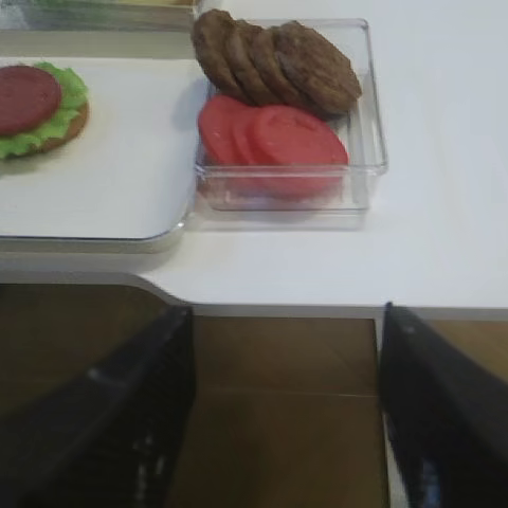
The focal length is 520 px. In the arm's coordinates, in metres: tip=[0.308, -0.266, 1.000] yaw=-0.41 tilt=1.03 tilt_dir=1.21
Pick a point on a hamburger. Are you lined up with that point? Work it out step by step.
Hamburger: at (14, 111)
Spot straight below the gripper: below the picture
Error right in the picture ≈ -0.230 m
Error up in the picture ≈ 0.287 m
Picture right, in the arm's axes = (cos(yaw), sin(yaw)) = (cos(-0.41), sin(-0.41)) = (0.917, -0.399)
Picture up, in the arm's axes = (-sin(yaw), cos(yaw)) = (0.399, 0.917)
Move = error right × picture right + error up × picture up = -0.230 × (0.917, -0.399) + 0.287 × (0.399, 0.917) = (-0.096, 0.355) m
Goal = tip + move = (0.308, -0.266) + (-0.096, 0.355) = (0.212, 0.089) m
Length of the move = √((-0.096)² + 0.355²) = 0.368 m
Lined up (within 0.02 m)? 0.368 ≥ 0.02, so no
